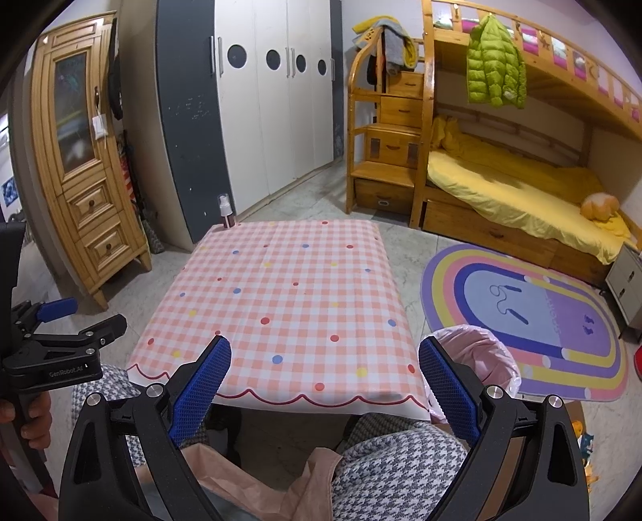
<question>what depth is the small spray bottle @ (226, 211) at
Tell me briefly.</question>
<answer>The camera sees the small spray bottle @ (226, 211) at a depth of 61.1 centimeters.</answer>
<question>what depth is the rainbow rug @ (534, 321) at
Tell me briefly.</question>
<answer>The camera sees the rainbow rug @ (534, 321) at a depth of 82.7 centimeters.</answer>
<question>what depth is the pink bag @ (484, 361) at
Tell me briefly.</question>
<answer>The camera sees the pink bag @ (484, 361) at a depth of 50.7 centimeters.</answer>
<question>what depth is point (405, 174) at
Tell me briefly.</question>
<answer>The camera sees point (405, 174) at a depth of 146.4 centimeters.</answer>
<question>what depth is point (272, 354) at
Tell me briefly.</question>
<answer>The camera sees point (272, 354) at a depth of 33.6 centimeters.</answer>
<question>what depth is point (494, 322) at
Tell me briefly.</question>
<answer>The camera sees point (494, 322) at a depth of 85.6 centimeters.</answer>
